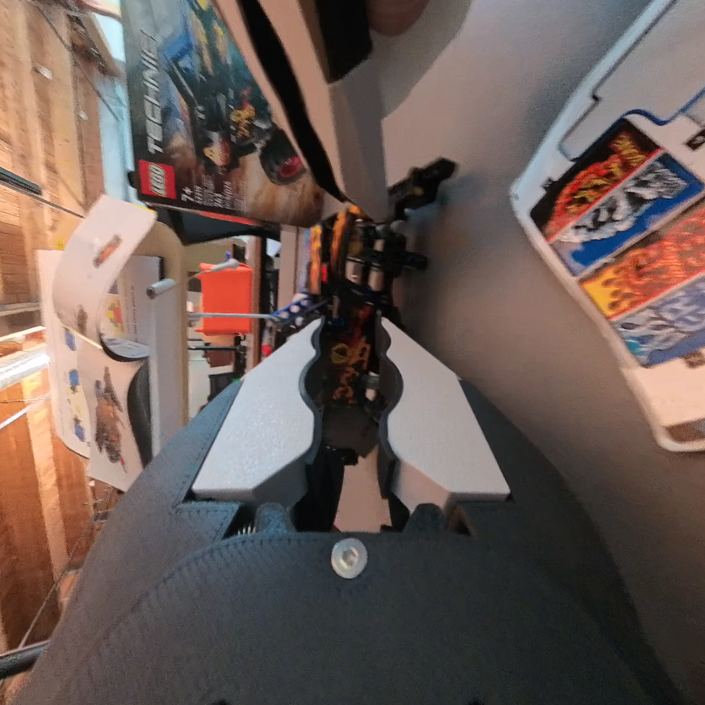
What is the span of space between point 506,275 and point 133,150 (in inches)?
13.80

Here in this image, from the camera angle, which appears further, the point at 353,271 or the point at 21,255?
the point at 21,255

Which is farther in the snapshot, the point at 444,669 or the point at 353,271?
the point at 353,271

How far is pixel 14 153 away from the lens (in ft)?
12.828

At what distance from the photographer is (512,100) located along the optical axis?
4.78 inches

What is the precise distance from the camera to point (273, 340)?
0.530 feet

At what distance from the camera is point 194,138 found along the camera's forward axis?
0.954 ft

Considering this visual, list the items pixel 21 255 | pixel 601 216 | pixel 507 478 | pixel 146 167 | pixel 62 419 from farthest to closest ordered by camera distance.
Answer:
1. pixel 21 255
2. pixel 62 419
3. pixel 146 167
4. pixel 601 216
5. pixel 507 478

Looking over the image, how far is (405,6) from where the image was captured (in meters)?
0.076

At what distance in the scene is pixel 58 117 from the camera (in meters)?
4.578

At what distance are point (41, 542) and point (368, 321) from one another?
20.797 feet

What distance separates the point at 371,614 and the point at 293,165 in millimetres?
385

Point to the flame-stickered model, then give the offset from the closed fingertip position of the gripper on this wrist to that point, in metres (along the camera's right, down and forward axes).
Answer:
(351, 354), offset (-0.001, 0.017, 0.006)

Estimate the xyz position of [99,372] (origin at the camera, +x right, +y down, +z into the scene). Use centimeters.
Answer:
(-28.2, 2.2, 33.0)

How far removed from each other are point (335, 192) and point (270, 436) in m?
0.130

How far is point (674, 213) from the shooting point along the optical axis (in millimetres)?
77

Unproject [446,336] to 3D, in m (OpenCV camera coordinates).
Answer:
(0.050, -0.008, 0.157)

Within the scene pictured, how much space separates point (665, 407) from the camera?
78 millimetres
